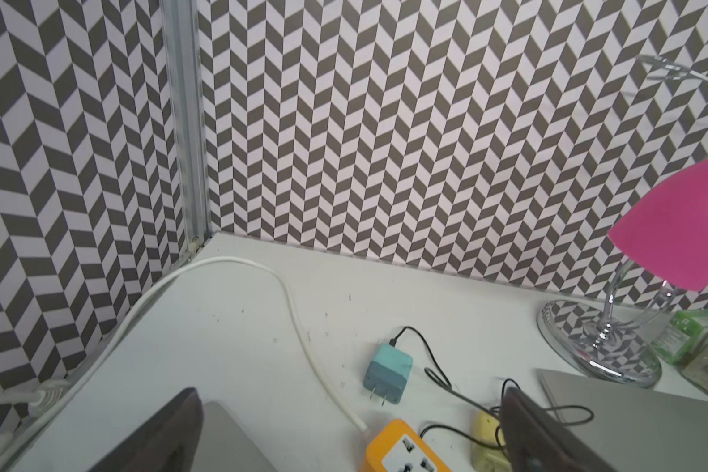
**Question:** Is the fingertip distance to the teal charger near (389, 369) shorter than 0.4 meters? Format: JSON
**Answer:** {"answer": true}

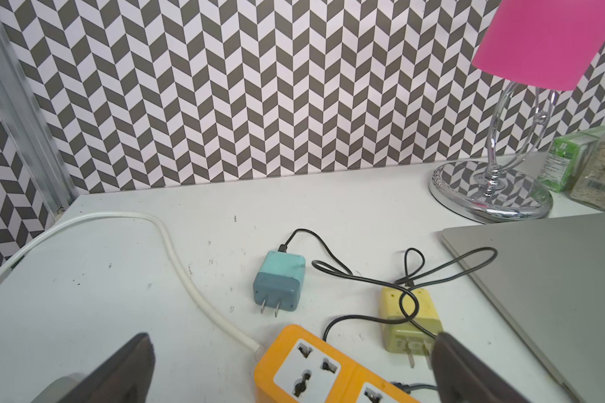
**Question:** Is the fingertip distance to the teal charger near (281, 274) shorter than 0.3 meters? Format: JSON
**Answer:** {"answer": true}

